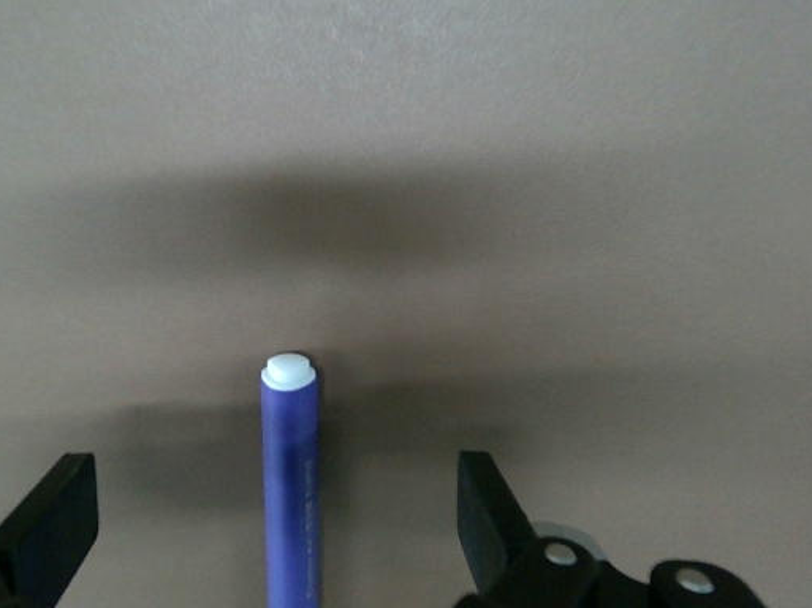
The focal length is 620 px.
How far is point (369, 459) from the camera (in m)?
0.178
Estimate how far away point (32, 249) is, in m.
0.170
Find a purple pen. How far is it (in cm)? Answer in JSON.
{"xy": [288, 385], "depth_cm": 16.4}
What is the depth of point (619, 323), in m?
0.166
